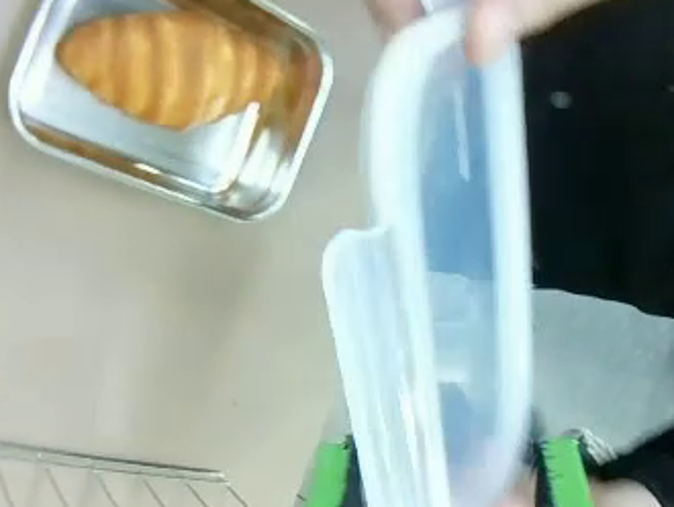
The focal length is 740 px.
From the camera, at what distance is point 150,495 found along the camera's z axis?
0.52m

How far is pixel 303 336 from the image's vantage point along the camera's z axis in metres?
0.57

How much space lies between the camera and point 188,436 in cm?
52.6

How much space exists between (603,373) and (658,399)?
2.044 ft

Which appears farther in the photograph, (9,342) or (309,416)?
(309,416)

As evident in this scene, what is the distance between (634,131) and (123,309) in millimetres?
385

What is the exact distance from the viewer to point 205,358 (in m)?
0.52

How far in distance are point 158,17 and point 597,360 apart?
8.378 feet

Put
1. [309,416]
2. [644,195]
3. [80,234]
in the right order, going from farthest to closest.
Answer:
[309,416]
[644,195]
[80,234]

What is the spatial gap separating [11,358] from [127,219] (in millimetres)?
116

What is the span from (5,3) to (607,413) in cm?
286.3

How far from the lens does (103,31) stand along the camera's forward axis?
0.40 meters

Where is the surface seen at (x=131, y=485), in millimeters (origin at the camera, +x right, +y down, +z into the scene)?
(-149, 165, 502)

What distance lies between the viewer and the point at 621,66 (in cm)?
52.0

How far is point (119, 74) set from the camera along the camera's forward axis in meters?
0.41

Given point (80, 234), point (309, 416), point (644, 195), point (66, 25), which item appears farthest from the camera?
point (309, 416)

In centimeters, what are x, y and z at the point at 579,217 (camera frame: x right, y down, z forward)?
(19.5, -2.9, 57.5)

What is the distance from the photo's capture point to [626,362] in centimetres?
281.3

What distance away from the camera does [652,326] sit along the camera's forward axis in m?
2.89

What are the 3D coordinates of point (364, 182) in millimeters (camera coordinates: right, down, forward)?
(21, -55, 574)

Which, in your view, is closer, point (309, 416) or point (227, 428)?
point (227, 428)

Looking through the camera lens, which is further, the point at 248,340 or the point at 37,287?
the point at 248,340

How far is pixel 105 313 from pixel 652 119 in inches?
15.98
